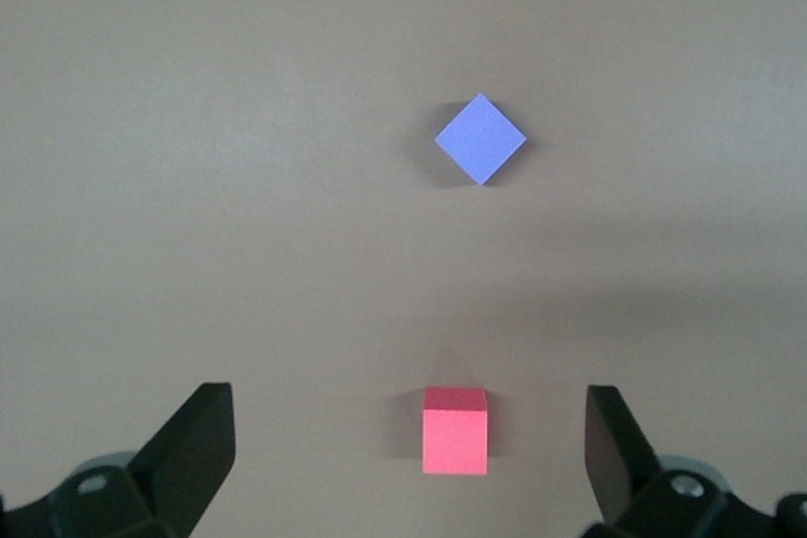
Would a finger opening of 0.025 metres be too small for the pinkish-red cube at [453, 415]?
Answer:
Yes.
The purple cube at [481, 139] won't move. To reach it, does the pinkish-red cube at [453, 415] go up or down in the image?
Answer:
Up.
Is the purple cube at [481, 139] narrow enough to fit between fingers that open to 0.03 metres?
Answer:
No.
